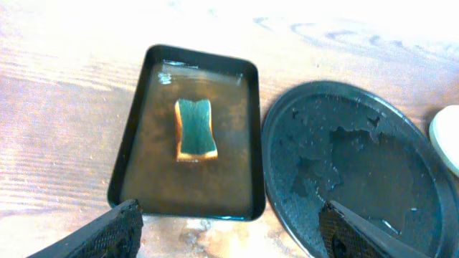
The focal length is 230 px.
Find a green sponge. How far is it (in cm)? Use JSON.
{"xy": [196, 147], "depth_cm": 31.5}
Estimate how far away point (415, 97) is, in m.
0.534
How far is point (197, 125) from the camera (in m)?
0.330
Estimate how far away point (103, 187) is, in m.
0.293
